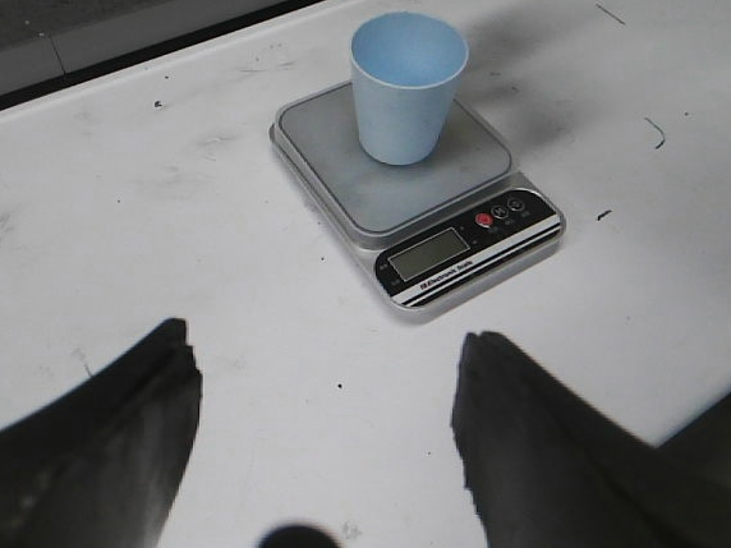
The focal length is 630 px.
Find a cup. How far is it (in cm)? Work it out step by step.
Pixel: (408, 56)
Edges: (410, 13), (410, 162)
Span in the image = 162 - 13 = 149 px
Actual span ≈ 10.0 cm
Distance from the camera = focal length · actual span / span in the image = 630 · 10.0 / 149 = 42.3 cm
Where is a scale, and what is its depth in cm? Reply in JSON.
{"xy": [442, 228], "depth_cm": 43.5}
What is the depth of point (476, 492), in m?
0.11
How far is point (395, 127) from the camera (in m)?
0.41
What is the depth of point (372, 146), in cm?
44.2
